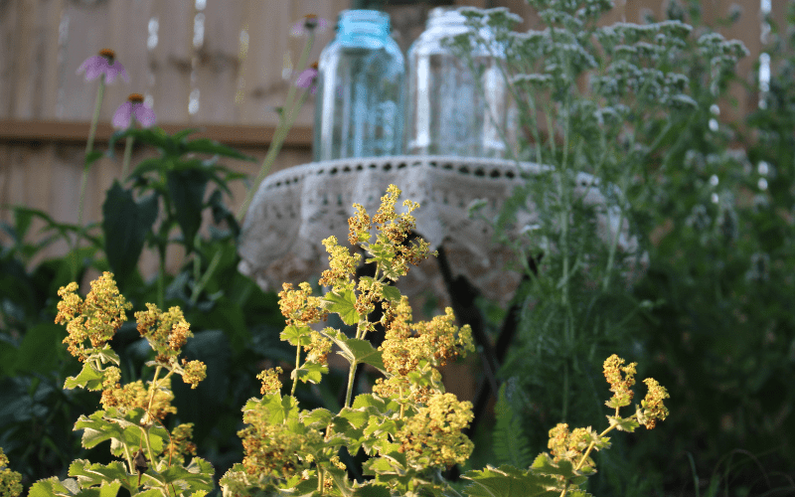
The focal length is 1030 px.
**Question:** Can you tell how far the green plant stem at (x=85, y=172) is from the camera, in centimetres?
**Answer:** 138.5 centimetres.

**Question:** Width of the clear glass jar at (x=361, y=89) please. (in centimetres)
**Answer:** 12.2 centimetres.

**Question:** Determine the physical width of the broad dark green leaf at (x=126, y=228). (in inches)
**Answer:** 2.4 inches.

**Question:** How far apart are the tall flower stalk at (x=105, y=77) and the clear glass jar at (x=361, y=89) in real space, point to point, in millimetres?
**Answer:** 382 millimetres.

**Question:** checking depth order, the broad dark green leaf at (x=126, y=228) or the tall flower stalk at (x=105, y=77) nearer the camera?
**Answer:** The broad dark green leaf.

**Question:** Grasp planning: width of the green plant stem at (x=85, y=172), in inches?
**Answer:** 0.2 inches.

